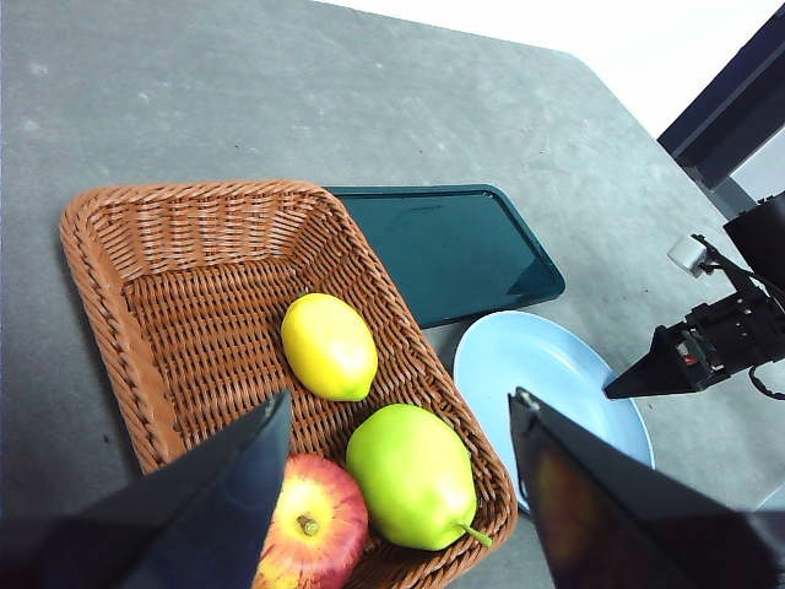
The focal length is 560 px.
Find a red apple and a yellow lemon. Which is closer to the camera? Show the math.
Red apple: at (309, 527), depth ~ 26.6 cm
Yellow lemon: at (329, 347), depth ~ 34.9 cm
Comparison: 26.6 < 34.9
Closer to the camera: red apple
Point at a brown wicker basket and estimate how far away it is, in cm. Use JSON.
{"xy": [185, 234], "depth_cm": 39.2}
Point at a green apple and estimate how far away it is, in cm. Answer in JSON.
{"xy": [413, 474], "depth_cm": 30.3}
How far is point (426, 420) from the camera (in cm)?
32.7
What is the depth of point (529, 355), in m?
0.520
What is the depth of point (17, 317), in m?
0.341
